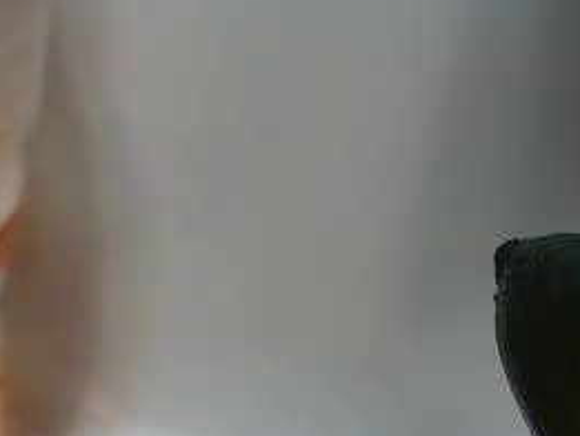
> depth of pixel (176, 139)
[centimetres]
15.0 cm
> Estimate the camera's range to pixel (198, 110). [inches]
5.8 in
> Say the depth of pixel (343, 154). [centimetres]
14.8 cm
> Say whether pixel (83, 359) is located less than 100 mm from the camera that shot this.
no
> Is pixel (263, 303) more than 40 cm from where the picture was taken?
no
